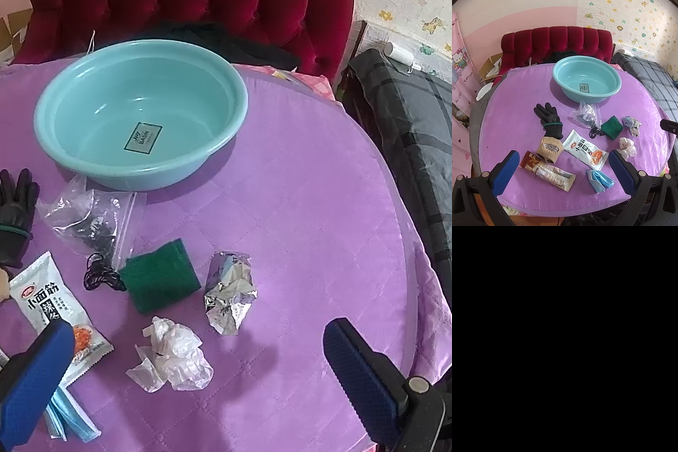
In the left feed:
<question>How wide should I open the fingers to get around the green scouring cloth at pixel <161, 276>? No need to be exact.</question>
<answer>~75mm</answer>
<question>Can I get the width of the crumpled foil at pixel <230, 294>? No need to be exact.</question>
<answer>~50mm</answer>
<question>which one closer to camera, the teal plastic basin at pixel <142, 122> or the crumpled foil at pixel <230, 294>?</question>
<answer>The crumpled foil</answer>
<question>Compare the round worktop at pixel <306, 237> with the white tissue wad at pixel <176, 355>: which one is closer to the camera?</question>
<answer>The white tissue wad</answer>
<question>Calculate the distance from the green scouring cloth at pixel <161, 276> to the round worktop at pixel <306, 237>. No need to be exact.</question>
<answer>~182mm</answer>
